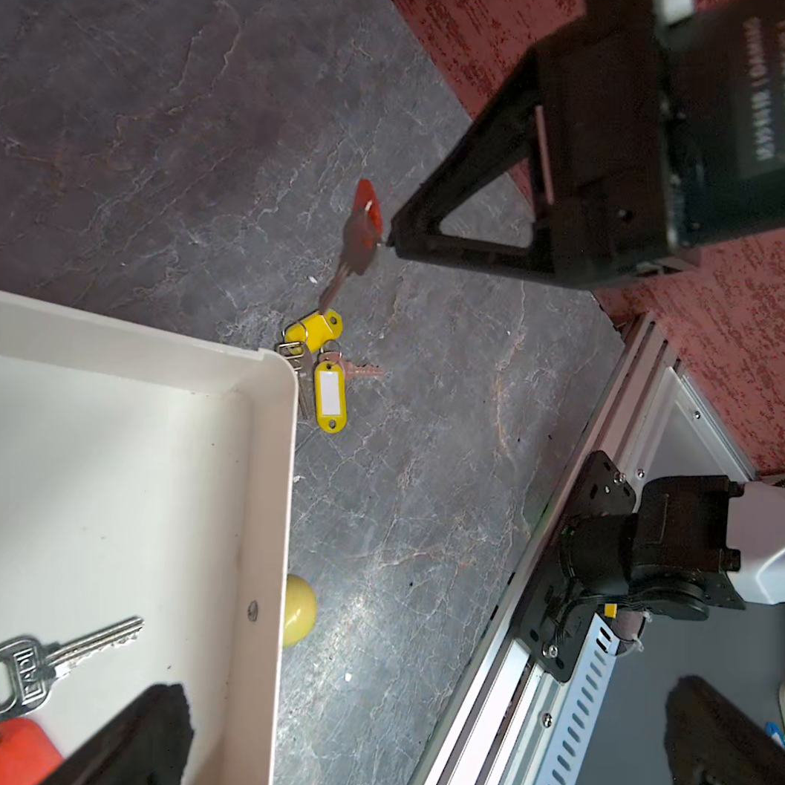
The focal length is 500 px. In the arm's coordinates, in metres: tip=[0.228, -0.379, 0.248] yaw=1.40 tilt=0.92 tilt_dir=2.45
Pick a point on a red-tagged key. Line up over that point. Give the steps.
Red-tagged key: at (17, 763)
Spot straight below the gripper: (228, 636)
Error right in the picture ≈ -0.068 m
Error up in the picture ≈ -0.035 m
Picture right, in the arm's axes = (cos(yaw), sin(yaw)) = (cos(1.40), sin(1.40)) = (0.170, 0.985)
Picture up, in the arm's axes = (-sin(yaw), cos(yaw)) = (-0.985, 0.170)
Move = error right * picture right + error up * picture up = -0.068 * (0.170, 0.985) + (-0.035) * (-0.985, 0.170) = (0.023, -0.073) m
New position = tip + move = (0.228, -0.379) + (0.023, -0.073) = (0.251, -0.452) m
Distance to move = sqrt(0.023^2 + (-0.073)^2) = 0.077 m
Lined up before the move (within 0.02 m)? 0.077 >= 0.02, so no
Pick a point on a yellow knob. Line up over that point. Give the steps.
Yellow knob: at (299, 615)
Spot straight below the gripper: (228, 636)
Error right in the picture ≈ 0.022 m
Error up in the picture ≈ 0.009 m
Picture right, in the arm's axes = (cos(yaw), sin(yaw)) = (cos(1.40), sin(1.40)) = (0.170, 0.985)
Picture up, in the arm's axes = (-sin(yaw), cos(yaw)) = (-0.985, 0.170)
Move = error right * picture right + error up * picture up = 0.022 * (0.170, 0.985) + 0.009 * (-0.985, 0.170) = (-0.005, 0.023) m
New position = tip + move = (0.228, -0.379) + (-0.005, 0.023) = (0.223, -0.356) m
Distance to move = sqrt((-0.005)^2 + 0.023^2) = 0.024 m
Lined up before the move (within 0.02 m)? 0.024 >= 0.02, so no
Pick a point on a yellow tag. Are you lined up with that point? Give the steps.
Yellow tag: at (329, 379)
Spot straight below the gripper: (228, 636)
Error right in the picture ≈ 0.070 m
Error up in the picture ≈ 0.152 m
Picture right, in the arm's axes = (cos(yaw), sin(yaw)) = (cos(1.40), sin(1.40)) = (0.170, 0.985)
Picture up, in the arm's axes = (-sin(yaw), cos(yaw)) = (-0.985, 0.170)
Move = error right * picture right + error up * picture up = 0.070 * (0.170, 0.985) + 0.152 * (-0.985, 0.170) = (-0.138, 0.095) m
New position = tip + move = (0.228, -0.379) + (-0.138, 0.095) = (0.090, -0.284) m
Distance to move = sqrt((-0.138)^2 + 0.095^2) = 0.168 m
Lined up (within 0.02 m)? 0.168 >= 0.02, so no
